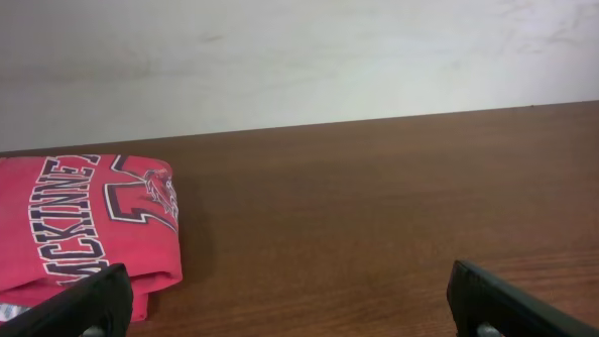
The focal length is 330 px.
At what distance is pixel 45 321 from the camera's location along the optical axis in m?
0.063

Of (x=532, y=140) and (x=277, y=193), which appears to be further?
(x=532, y=140)

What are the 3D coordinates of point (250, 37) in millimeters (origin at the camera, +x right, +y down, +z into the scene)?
(-83, -221, 547)

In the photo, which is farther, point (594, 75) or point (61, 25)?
point (594, 75)

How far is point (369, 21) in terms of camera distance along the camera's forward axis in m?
0.565

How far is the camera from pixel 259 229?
0.378m

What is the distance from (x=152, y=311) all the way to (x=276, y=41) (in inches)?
17.60

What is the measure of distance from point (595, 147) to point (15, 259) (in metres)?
0.761

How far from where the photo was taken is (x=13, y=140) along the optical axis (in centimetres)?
56.8

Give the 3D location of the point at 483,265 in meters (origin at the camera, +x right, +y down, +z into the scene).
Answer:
(0.181, 0.096, 0.325)

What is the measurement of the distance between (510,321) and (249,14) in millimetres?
555

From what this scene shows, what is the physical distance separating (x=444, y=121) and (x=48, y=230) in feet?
2.070

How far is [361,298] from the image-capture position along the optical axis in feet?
0.970

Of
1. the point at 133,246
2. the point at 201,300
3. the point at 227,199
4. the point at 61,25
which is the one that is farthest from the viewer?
the point at 61,25

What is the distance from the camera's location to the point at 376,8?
1.825 ft

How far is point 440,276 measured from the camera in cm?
31.3

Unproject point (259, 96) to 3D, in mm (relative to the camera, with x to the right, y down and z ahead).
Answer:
(-74, -133, 600)

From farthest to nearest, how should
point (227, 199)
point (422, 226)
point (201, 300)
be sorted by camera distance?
point (227, 199) > point (422, 226) > point (201, 300)

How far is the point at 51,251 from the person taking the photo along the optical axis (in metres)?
0.249

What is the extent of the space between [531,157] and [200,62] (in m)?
0.557

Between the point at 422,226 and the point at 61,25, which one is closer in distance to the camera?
the point at 422,226

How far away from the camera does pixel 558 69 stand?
0.668 meters

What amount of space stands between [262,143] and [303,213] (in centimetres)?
20.8
